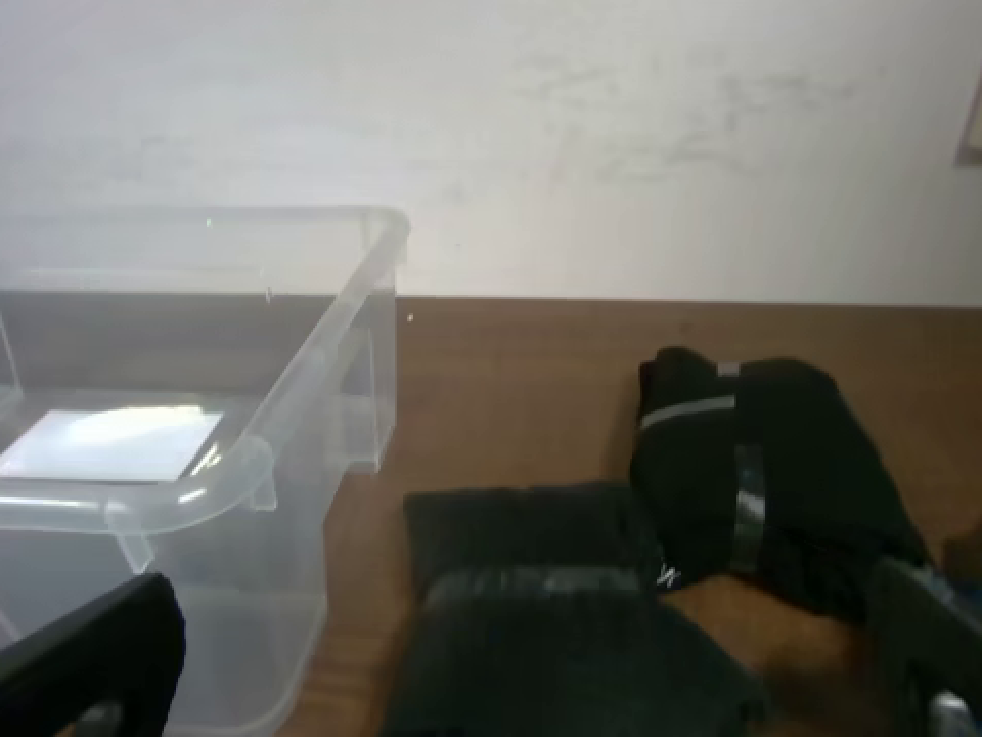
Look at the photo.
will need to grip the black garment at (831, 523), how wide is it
Roughly 12.4 cm.

